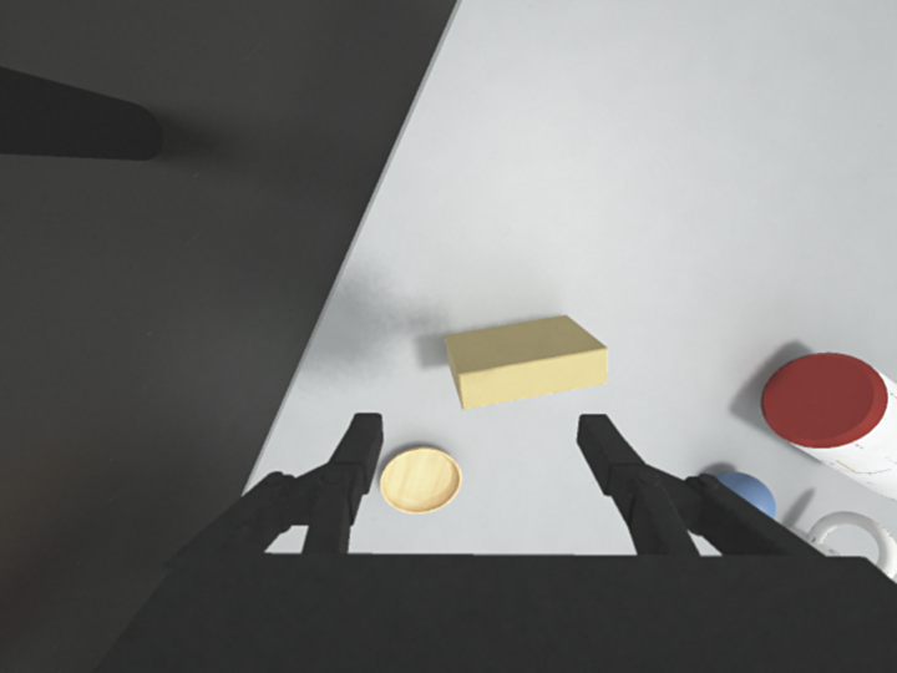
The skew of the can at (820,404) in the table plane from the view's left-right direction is 30 degrees.
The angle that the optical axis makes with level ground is 66 degrees.
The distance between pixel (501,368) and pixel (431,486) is 5 in.
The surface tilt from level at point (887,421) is 13 degrees.
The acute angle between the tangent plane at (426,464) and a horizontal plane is 0 degrees.
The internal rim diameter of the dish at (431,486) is 2 in.
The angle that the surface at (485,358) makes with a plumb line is 0 degrees.
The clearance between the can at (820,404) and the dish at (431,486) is 8 in.
